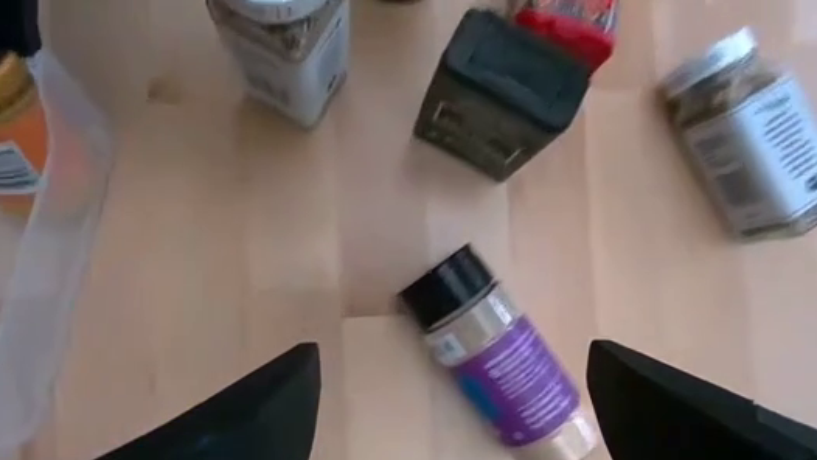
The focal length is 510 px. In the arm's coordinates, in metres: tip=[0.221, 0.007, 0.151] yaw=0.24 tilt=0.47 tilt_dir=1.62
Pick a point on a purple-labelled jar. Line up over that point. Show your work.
Purple-labelled jar: pixel (508, 373)
Where the gripper would land: (397, 344)
Error right in the image: about 0.048 m
Error up in the image: about -0.012 m
Image right, in the arm's axes = (cos(yaw), sin(yaw)) = (cos(0.24), sin(0.24)) = (0.971, 0.238)
Image up, in the arm's axes = (-sin(yaw), cos(yaw)) = (-0.238, 0.971)
Move = error right * image right + error up * image up = 0.048 * (0.971, 0.238) + (-0.012) * (-0.238, 0.971) = (0.049, 0.000) m
Target = tip + move = (0.221, 0.007) + (0.049, 0.000) = (0.270, 0.007) m
Distance to move = sqrt(0.049^2 + 0.000^2) = 0.049 m
Already lined up (within 0.02 m)? 0.049 >= 0.02, so no
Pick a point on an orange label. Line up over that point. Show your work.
Orange label: pixel (19, 165)
Where the gripper would land: (397, 344)
Error right in the image: about -0.151 m
Error up in the image: about 0.071 m
Image right, in the arm's axes = (cos(yaw), sin(yaw)) = (cos(0.24), sin(0.24)) = (0.971, 0.238)
Image up, in the arm's axes = (-sin(yaw), cos(yaw)) = (-0.238, 0.971)
Move = error right * image right + error up * image up = -0.151 * (0.971, 0.238) + 0.071 * (-0.238, 0.971) = (-0.164, 0.033) m
Target = tip + move = (0.221, 0.007) + (-0.164, 0.033) = (0.057, 0.040) m
Distance to move = sqrt((-0.164)^2 + 0.033^2) = 0.167 m
Already lined up (within 0.02 m)? 0.167 >= 0.02, so no
